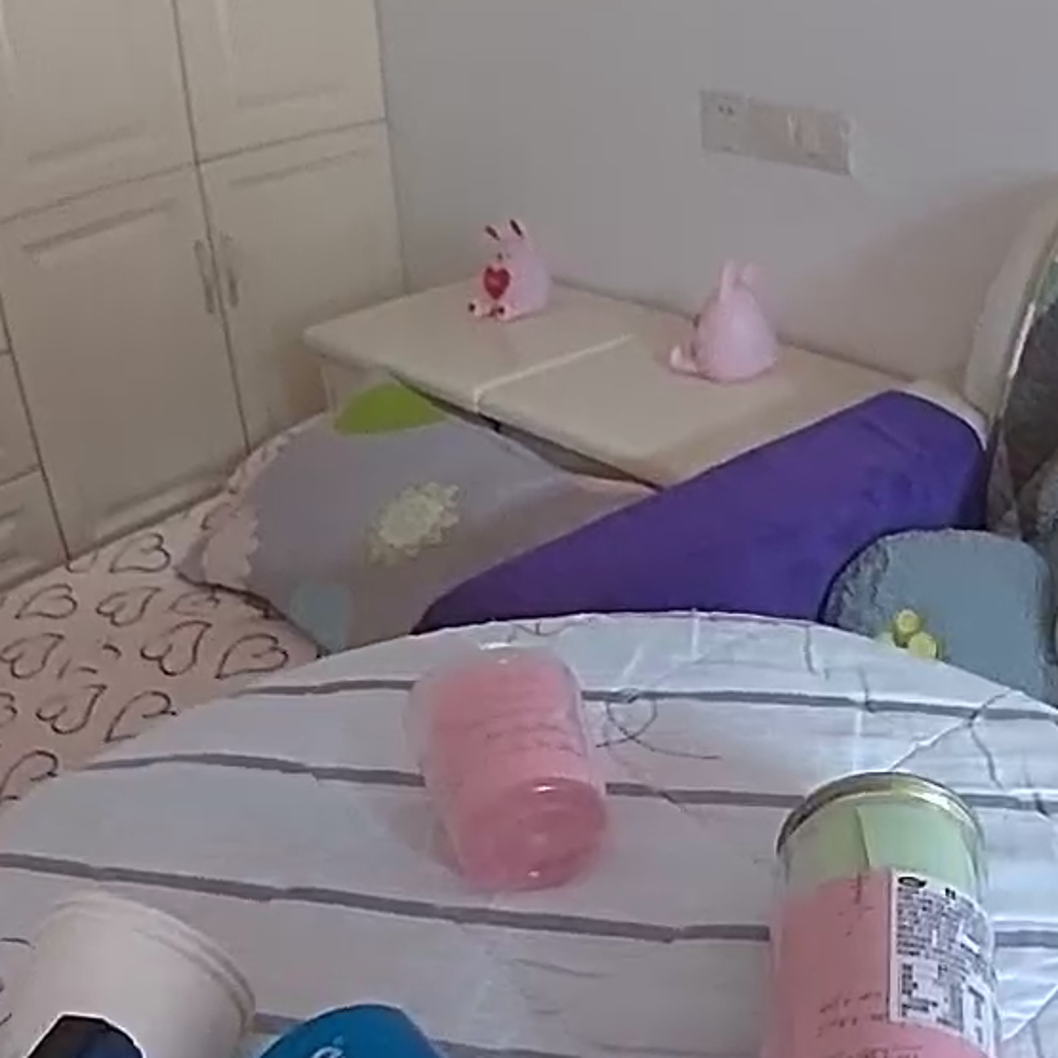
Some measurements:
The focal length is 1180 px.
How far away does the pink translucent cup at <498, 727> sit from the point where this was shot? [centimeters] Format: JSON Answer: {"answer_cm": 40.2}
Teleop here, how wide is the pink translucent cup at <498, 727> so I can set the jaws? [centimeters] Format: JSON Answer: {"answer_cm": 5.7}
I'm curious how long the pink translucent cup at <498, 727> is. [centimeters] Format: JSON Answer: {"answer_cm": 9.0}
